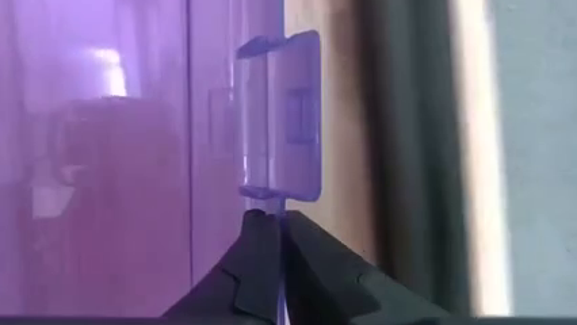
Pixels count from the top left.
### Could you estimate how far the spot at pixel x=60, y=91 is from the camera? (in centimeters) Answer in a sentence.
The spot at pixel x=60, y=91 lies at roughly 11.2 cm from the camera.

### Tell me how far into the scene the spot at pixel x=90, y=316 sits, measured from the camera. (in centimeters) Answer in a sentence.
Relative to the camera, the spot at pixel x=90, y=316 sits at a depth of 11.7 cm.

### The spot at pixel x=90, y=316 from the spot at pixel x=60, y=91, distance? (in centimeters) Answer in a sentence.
A string stretched from the spot at pixel x=90, y=316 to the spot at pixel x=60, y=91 would measure 6.3 cm.

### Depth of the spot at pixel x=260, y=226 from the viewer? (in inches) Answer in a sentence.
Measured from the camera, the spot at pixel x=260, y=226 is 3.7 in away.

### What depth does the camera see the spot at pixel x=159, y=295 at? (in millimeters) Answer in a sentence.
Looking through the camera, the spot at pixel x=159, y=295 is about 122 mm away.

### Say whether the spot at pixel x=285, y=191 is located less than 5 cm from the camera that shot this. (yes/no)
No.

